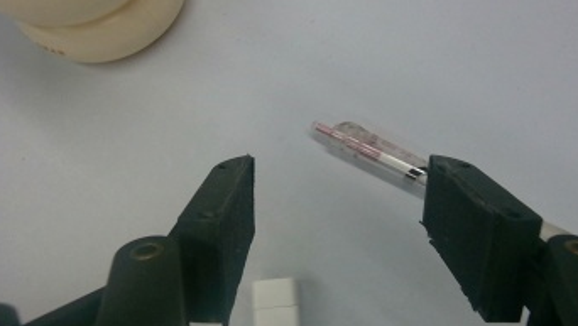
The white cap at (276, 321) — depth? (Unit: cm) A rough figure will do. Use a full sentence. Relative to the camera, the white cap at (276, 321) sits at a depth of 15 cm.
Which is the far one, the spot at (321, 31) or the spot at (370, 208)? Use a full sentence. Of the spot at (321, 31) and the spot at (370, 208), the one with the larger depth is the spot at (321, 31).
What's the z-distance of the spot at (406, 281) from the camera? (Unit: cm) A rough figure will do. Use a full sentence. The range from the camera to the spot at (406, 281) is 17 cm.
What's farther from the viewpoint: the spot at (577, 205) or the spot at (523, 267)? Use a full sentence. Out of the spot at (577, 205) and the spot at (523, 267), the one further from the camera is the spot at (577, 205).
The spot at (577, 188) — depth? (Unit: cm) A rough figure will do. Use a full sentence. The distance between the lens and the spot at (577, 188) is 17 cm.
